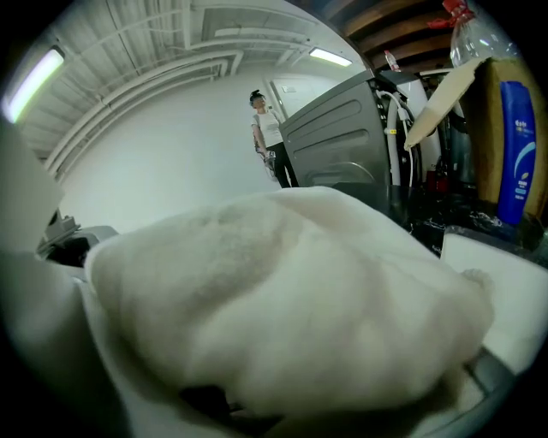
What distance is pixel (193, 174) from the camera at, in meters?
1.537 m
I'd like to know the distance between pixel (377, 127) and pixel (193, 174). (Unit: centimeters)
192.4 cm
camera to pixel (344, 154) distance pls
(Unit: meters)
0.412 m
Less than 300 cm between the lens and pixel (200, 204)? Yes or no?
yes
